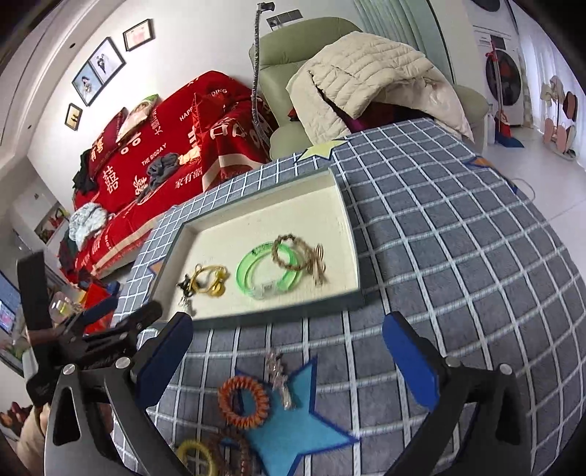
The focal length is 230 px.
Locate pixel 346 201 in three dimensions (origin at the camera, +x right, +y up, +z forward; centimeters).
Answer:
(8.2, 6.7, 29.8)

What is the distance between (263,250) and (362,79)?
0.546 m

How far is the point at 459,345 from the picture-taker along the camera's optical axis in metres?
0.131

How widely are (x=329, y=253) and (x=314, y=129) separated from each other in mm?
533

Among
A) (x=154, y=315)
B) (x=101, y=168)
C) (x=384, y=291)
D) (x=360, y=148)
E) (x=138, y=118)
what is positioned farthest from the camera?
(x=101, y=168)

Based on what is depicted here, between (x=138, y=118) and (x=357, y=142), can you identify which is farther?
(x=138, y=118)

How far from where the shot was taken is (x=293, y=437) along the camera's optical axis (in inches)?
5.48

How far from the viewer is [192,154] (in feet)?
4.357

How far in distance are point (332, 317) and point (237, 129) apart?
3.064 ft

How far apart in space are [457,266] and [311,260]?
6.24 inches

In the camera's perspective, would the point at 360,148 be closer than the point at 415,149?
No

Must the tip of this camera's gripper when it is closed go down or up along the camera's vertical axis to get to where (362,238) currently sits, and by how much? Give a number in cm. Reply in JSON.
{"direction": "up", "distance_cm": 5.0}

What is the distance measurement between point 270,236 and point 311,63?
72.4 cm

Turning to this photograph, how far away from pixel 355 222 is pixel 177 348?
0.782ft

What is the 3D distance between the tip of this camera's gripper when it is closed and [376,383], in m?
0.100

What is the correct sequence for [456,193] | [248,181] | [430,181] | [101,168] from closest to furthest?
[456,193]
[430,181]
[248,181]
[101,168]

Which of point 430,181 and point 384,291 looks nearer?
point 384,291

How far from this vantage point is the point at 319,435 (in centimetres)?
13.4

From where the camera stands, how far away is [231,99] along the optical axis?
123.9 centimetres

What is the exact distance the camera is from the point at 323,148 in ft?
1.424

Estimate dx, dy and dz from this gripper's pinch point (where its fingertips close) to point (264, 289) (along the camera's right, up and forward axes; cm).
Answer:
(-2.5, -0.5, 11.1)

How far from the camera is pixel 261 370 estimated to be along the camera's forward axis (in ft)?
0.635

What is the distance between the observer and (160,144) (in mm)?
1422

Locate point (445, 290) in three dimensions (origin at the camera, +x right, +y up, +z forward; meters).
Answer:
(0.145, -0.037, 0.166)

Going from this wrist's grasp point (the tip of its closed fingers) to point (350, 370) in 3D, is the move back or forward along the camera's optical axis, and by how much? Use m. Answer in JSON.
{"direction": "forward", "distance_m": 0.033}

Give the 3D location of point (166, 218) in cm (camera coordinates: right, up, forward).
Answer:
(-33.1, 8.7, 55.4)

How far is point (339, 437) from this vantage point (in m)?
0.127
